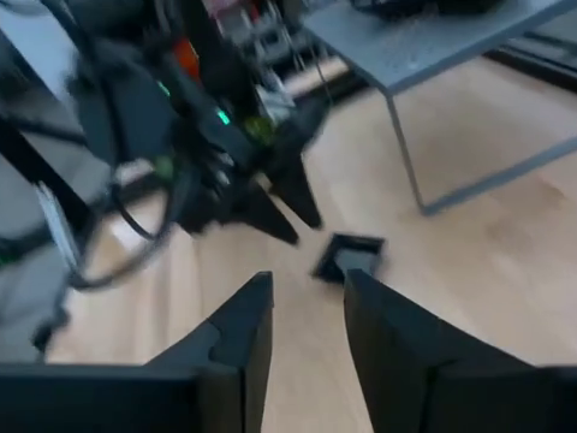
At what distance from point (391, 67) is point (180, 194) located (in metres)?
0.21

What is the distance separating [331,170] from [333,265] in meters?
0.18

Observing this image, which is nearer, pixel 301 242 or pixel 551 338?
pixel 551 338

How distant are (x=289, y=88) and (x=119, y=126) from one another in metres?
0.53

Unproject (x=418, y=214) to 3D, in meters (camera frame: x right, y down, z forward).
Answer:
(0.133, -0.002, 0.407)

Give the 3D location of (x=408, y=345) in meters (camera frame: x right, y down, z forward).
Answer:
(0.020, 0.022, 0.067)

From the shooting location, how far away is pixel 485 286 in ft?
1.06

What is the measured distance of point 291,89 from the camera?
0.71 m

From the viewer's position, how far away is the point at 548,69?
0.48 metres

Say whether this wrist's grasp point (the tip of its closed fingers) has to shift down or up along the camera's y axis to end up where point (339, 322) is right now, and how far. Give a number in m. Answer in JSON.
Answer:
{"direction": "down", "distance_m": 0.075}

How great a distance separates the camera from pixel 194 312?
428mm

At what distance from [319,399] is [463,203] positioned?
234 millimetres

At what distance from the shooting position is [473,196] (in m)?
0.40

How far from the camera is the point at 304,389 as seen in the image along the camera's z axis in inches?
12.44

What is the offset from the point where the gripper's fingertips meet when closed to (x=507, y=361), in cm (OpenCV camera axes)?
(2.9, 0.3, -4.9)

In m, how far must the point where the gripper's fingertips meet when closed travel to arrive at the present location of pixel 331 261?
0.28

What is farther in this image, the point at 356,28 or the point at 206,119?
the point at 356,28

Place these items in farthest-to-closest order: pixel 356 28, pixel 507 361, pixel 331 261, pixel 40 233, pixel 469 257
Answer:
pixel 40 233 > pixel 356 28 > pixel 331 261 > pixel 469 257 > pixel 507 361

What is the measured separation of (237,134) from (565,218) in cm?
28.4

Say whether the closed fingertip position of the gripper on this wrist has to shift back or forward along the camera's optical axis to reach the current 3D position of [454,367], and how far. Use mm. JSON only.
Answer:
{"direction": "back", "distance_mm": 52}

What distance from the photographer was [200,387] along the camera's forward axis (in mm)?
36

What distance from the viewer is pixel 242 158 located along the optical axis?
12.28 inches

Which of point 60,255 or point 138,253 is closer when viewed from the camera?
point 138,253

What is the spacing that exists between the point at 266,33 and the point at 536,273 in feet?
6.81

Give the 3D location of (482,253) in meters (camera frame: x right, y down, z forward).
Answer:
(0.168, 0.032, 0.347)

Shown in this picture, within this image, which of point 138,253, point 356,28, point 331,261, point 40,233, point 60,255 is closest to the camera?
point 331,261

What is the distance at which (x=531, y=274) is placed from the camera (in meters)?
0.32
